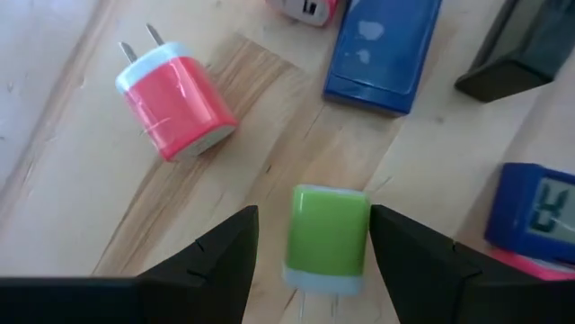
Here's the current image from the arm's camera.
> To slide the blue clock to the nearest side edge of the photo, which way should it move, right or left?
right
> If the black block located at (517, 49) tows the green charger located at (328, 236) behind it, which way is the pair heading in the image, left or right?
right
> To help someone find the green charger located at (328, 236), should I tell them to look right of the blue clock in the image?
no
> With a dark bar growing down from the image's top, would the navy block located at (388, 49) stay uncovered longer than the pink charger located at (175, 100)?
no
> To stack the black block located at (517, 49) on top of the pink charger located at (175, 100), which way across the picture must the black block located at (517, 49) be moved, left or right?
left
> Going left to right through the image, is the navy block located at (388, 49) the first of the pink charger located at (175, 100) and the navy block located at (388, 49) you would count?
no
